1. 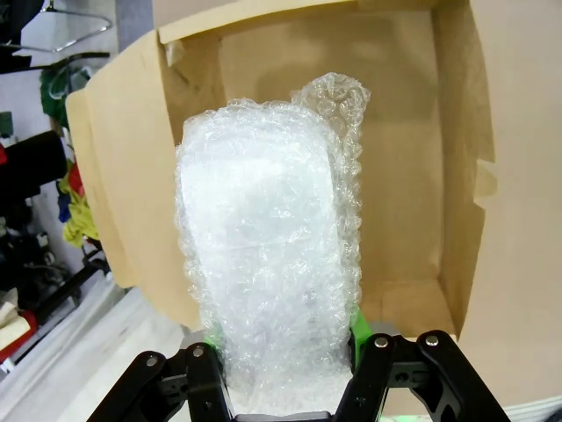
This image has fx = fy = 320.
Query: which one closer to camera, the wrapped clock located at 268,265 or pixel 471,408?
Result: Looks like pixel 471,408.
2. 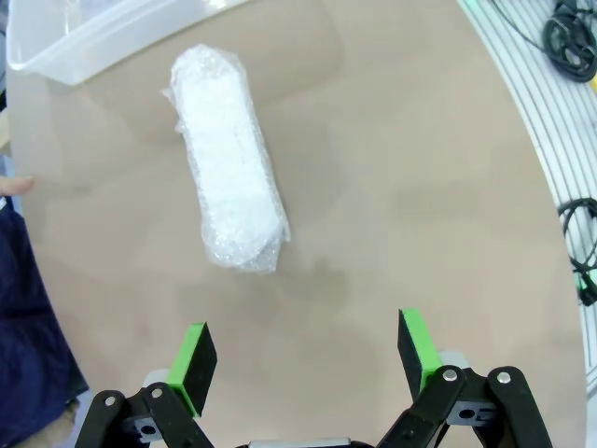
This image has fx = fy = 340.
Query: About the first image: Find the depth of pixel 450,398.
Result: Somewhere near 3.1 in.
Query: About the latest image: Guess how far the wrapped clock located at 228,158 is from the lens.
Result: Approximately 9.5 in.
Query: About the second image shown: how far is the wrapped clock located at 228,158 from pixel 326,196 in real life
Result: 4.5 in or so.
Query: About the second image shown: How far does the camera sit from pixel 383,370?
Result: The depth is 12.7 in.
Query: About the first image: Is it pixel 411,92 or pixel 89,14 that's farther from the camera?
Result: That would be pixel 89,14.
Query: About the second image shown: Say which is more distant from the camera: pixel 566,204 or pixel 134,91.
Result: Pixel 566,204, by depth.
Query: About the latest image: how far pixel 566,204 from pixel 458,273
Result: ~13.1 in
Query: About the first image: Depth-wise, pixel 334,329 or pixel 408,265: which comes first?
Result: pixel 334,329
